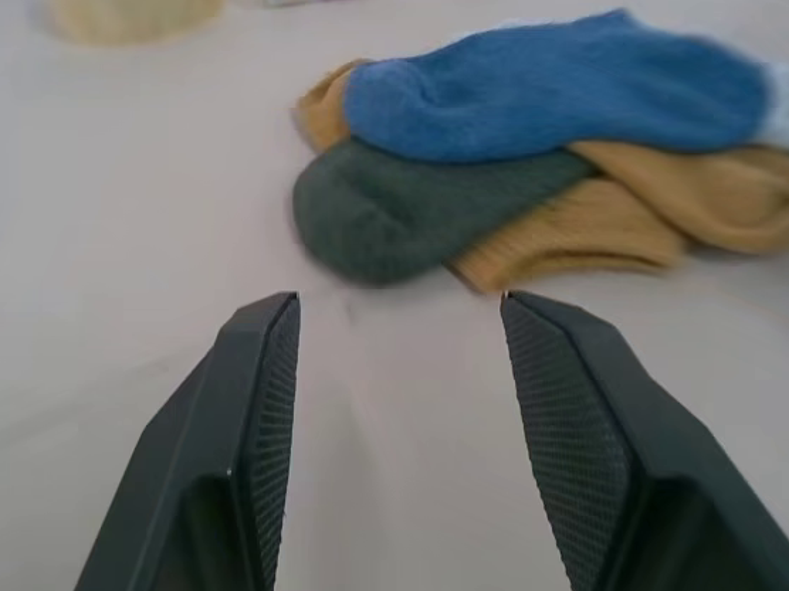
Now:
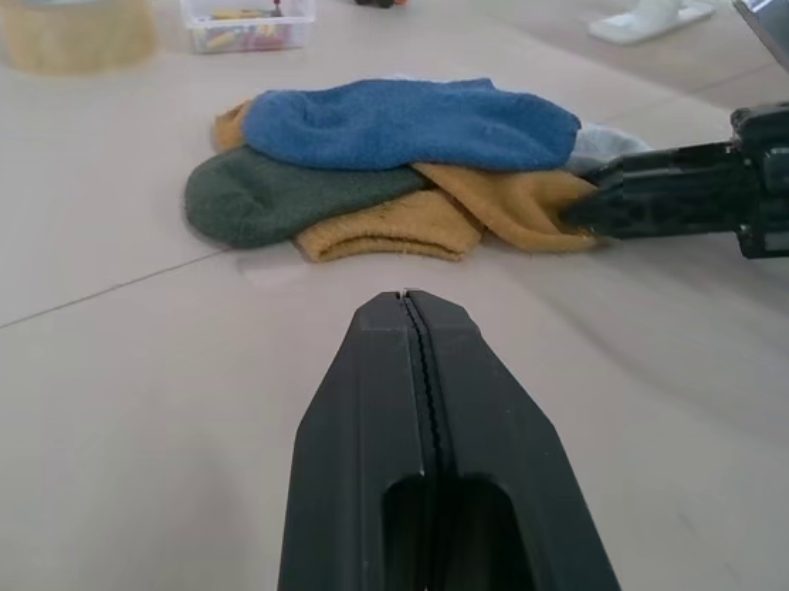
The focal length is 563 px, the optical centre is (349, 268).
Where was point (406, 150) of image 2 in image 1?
[567, 129]
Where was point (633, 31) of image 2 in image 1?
out of view
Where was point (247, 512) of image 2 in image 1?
out of view
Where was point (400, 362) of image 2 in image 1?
on the gripper
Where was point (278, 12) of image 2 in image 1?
out of view
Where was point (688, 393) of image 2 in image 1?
out of view
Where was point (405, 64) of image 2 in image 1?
out of view
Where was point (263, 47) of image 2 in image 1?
out of view
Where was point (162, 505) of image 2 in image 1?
out of view
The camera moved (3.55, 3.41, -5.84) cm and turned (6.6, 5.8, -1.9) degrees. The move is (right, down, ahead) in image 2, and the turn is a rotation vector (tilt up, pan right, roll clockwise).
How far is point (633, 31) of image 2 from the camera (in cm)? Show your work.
Same point in image 1: out of view, so can't triangulate
Depth ≈ 49.9 cm
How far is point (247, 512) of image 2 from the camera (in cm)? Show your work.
Same point in image 1: out of view, so can't triangulate
Depth ≈ 16.2 cm
